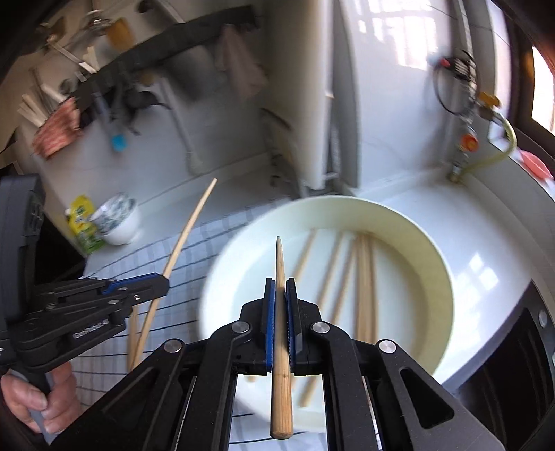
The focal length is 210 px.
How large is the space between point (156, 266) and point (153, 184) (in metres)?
0.25

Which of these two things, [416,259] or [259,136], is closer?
[416,259]

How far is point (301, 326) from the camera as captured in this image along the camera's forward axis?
82 millimetres

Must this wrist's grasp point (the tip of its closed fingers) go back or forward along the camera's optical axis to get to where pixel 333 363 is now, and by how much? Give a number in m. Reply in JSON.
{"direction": "back", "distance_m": 0.071}

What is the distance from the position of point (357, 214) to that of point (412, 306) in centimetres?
15.3

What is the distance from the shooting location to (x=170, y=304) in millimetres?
328

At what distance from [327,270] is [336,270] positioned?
1.2 centimetres

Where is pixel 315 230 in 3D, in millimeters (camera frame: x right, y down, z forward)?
(59, -10, 334)

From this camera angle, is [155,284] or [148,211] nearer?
[155,284]

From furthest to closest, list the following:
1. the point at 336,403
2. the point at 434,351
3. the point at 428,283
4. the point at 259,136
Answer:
the point at 259,136, the point at 428,283, the point at 434,351, the point at 336,403

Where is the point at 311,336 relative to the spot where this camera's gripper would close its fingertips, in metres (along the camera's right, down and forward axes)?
(0.012, 0.002, -0.054)

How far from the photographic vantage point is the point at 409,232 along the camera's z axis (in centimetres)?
24.7

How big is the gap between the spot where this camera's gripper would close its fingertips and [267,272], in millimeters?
176

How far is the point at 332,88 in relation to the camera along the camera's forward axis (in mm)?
267

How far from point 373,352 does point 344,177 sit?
1.181 feet

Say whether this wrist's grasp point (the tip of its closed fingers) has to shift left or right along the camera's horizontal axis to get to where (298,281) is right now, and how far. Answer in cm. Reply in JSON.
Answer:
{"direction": "right", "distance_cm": 2.6}

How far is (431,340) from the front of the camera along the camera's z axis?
0.18m

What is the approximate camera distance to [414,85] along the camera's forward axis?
0.23 m

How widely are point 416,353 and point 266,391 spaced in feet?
0.58

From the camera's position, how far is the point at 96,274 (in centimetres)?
40.5

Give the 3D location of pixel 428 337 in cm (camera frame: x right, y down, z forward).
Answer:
(17.8, 11.9, 18.5)

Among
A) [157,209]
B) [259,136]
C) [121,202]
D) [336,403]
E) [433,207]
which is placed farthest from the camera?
[157,209]

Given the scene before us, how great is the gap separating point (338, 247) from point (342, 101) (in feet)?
0.74

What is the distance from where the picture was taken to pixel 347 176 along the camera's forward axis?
0.37 m

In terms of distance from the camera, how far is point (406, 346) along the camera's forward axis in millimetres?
191

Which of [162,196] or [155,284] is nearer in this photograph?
[155,284]

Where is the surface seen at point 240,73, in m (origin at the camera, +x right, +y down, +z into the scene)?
(-0.071, -0.304, 0.306)
